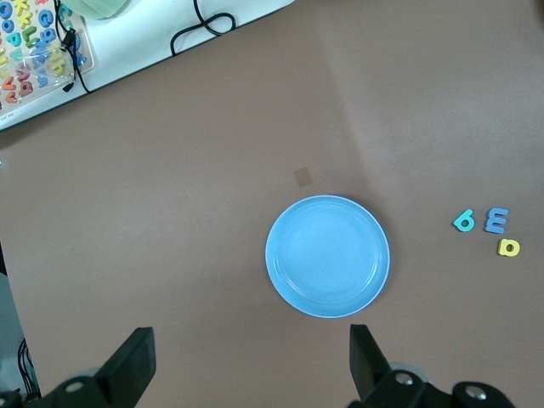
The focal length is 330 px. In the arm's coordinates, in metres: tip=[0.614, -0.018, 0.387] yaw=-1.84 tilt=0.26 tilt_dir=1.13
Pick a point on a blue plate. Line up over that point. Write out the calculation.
Blue plate: pixel (327, 248)
Going straight down, the gripper lands at: (328, 234)
Gap right in the image ~ -0.003 m
Gap up in the image ~ -0.024 m
Image right, in the arm's axes = (cos(yaw), sin(yaw)) = (cos(-1.84), sin(-1.84)) = (-0.266, -0.964)
Image up, in the arm's axes = (-sin(yaw), cos(yaw)) = (0.964, -0.266)
Move = gap right * image right + gap up * image up = -0.003 * (-0.266, -0.964) + (-0.024) * (0.964, -0.266) = (-0.022, 0.009) m
Goal = tip + move = (0.614, -0.018) + (-0.022, 0.009) = (0.592, -0.009) m
Distance to move = sqrt((-0.022)**2 + 0.009**2) = 0.024 m
Already lined up (within 0.02 m)? 0.024 >= 0.02, so no
